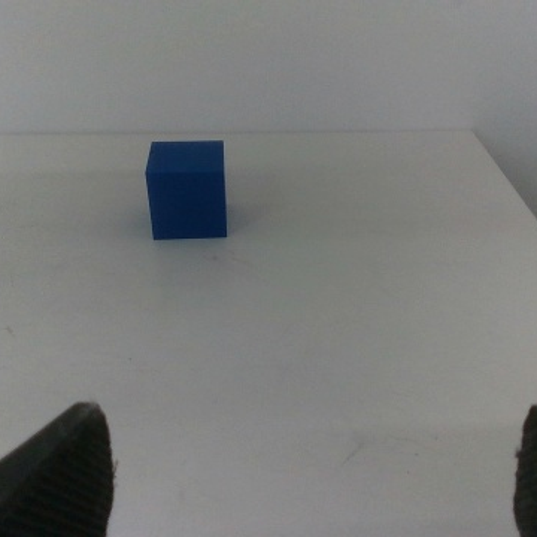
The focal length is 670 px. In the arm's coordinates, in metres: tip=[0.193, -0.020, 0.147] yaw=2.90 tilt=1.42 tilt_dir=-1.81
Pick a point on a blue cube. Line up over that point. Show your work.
Blue cube: at (188, 190)
Where the gripper would land: below the picture
Error right in the picture ~ -0.068 m
Error up in the picture ~ 0.330 m
Picture right, in the arm's axes = (cos(yaw), sin(yaw)) = (cos(2.90), sin(2.90)) = (-0.971, 0.239)
Picture up, in the arm's axes = (-sin(yaw), cos(yaw)) = (-0.239, -0.971)
Move = error right * picture right + error up * picture up = -0.068 * (-0.971, 0.239) + 0.330 * (-0.239, -0.971) = (-0.013, -0.337) m
Goal = tip + move = (0.193, -0.020) + (-0.013, -0.337) = (0.180, -0.357) m
Distance to move = sqrt((-0.013)**2 + (-0.337)**2) = 0.337 m
Lined up already (within 0.02 m)? 0.337 >= 0.02, so no
